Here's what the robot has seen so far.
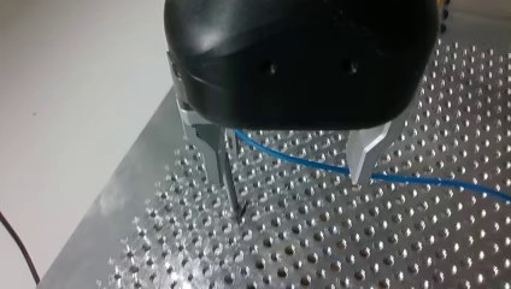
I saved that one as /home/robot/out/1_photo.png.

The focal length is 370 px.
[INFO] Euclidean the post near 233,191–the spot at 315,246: 3.4 in
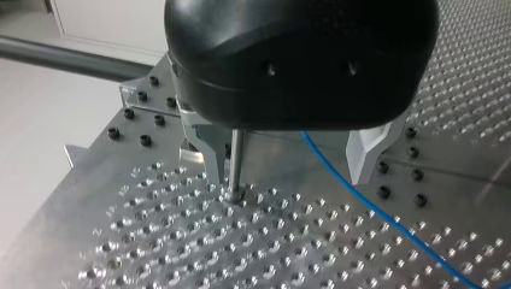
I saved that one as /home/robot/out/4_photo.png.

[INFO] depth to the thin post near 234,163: 10.5 in
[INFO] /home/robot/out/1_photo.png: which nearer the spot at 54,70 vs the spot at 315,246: the spot at 315,246
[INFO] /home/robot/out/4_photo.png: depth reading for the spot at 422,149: 14.2 in
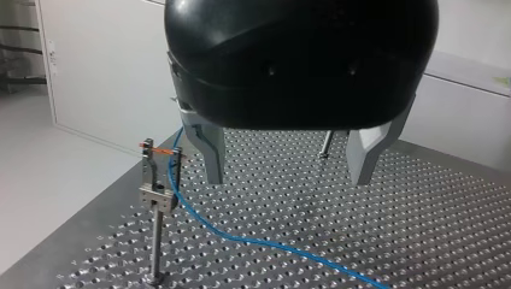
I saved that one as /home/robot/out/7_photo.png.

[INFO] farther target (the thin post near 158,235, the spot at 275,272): the spot at 275,272
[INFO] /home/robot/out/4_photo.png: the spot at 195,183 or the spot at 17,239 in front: the spot at 17,239
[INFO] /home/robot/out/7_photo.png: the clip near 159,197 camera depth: 12.4 in
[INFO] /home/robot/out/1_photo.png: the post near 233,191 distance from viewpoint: 12.2 in
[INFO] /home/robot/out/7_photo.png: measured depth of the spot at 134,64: 57.9 in
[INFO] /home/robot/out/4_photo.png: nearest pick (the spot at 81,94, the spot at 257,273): the spot at 257,273
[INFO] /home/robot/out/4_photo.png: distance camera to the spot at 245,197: 11.6 in
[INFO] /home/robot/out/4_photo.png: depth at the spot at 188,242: 10.2 in
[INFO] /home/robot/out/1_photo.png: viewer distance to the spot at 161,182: 14.2 in
